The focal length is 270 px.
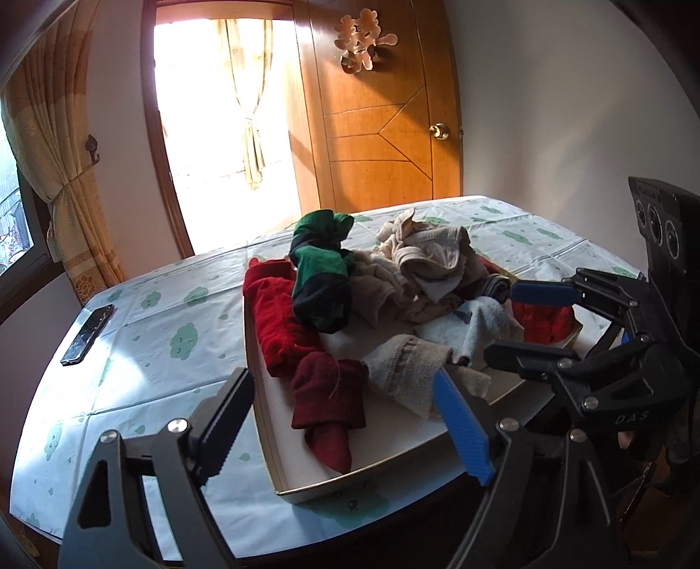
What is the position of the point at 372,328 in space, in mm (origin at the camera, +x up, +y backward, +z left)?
(-31, -283, -32)

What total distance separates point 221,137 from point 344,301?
2.77 m

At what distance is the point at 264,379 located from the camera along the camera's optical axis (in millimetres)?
224

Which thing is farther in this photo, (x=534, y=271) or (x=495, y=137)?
(x=495, y=137)

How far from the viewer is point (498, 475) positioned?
0.05m

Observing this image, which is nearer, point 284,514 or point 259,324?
point 284,514

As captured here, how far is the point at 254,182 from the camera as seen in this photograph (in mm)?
2554

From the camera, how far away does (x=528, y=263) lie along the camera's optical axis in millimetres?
400

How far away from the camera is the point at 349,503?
132 millimetres

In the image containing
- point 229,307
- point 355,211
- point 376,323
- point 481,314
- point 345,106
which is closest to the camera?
point 481,314

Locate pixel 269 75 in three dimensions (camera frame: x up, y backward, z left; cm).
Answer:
(237.0, -201.7, 77.4)

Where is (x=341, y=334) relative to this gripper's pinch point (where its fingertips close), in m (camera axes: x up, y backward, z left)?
(-0.002, -0.151, 0.001)

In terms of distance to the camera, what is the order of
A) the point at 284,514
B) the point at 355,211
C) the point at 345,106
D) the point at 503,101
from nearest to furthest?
the point at 284,514 → the point at 503,101 → the point at 345,106 → the point at 355,211

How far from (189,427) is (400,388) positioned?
0.467 feet

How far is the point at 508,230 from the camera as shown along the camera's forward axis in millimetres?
516

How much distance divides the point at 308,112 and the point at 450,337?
54.58 inches

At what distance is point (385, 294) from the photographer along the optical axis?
0.26 m

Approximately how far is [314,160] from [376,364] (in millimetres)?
1415

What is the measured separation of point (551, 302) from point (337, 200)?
1315mm

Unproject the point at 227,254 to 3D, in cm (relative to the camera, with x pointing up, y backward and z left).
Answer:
(9.7, -53.1, 24.6)

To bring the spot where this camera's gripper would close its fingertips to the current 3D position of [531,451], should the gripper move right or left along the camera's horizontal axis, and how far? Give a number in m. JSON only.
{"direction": "right", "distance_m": 0.058}

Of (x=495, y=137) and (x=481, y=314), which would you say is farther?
(x=495, y=137)

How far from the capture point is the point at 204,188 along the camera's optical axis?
2.24 metres

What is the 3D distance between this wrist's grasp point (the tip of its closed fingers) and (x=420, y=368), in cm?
7.2

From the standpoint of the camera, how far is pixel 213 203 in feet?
7.79

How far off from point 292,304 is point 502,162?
1032mm

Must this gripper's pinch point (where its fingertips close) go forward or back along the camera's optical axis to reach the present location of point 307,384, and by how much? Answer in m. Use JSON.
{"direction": "forward", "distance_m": 0.051}
